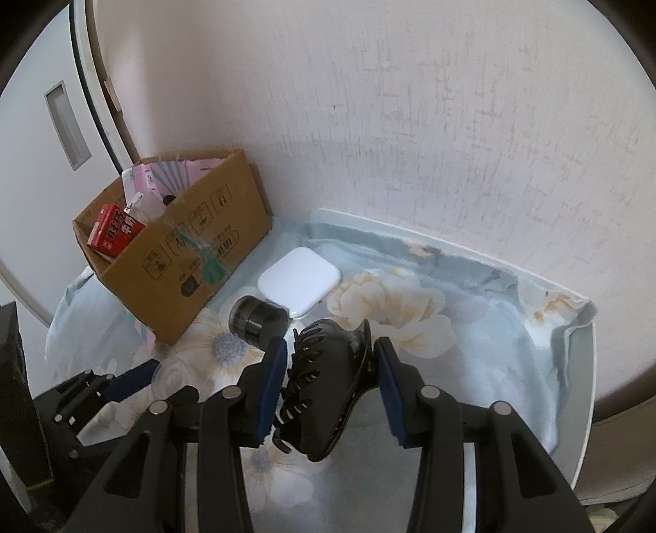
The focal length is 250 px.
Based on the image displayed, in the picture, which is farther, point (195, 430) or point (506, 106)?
point (506, 106)

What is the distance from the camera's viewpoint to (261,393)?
0.077 metres

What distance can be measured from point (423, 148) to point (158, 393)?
279mm

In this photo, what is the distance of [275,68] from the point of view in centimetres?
14.5

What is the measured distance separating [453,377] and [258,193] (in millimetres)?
231

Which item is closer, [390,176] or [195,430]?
[195,430]

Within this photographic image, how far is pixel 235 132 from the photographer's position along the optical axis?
21.0 centimetres

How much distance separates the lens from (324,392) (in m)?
0.093

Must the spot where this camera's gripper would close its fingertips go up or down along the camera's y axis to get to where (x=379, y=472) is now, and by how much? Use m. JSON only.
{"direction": "down", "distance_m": 0.079}

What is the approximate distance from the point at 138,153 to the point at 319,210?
405 mm

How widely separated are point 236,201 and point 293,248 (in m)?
0.071

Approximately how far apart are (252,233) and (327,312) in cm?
11.9

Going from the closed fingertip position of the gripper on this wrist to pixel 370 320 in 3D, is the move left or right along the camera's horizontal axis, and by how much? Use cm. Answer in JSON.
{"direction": "right", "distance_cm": 3.1}

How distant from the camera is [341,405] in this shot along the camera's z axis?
0.296ft

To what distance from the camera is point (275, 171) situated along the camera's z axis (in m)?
0.223

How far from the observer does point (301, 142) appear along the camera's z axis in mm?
188

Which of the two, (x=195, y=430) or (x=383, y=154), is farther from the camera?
(x=383, y=154)

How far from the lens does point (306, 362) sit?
0.102 metres

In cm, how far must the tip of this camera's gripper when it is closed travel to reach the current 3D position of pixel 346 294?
7.0

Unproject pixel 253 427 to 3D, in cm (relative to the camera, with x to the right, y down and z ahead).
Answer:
(-2.2, 4.5, 6.3)

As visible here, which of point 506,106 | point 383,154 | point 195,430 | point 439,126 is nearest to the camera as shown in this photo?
point 195,430

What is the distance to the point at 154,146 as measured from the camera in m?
0.295

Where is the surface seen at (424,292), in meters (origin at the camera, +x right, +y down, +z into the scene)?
(0.078, 0.012, 0.188)

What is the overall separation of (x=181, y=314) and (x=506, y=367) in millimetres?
259

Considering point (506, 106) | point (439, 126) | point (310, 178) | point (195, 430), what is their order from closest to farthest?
point (195, 430)
point (506, 106)
point (439, 126)
point (310, 178)

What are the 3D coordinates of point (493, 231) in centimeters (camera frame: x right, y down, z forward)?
(12.6, -3.4, 15.8)

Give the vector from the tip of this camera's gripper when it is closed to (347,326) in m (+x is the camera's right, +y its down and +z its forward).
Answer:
(0.014, -0.001, 0.046)
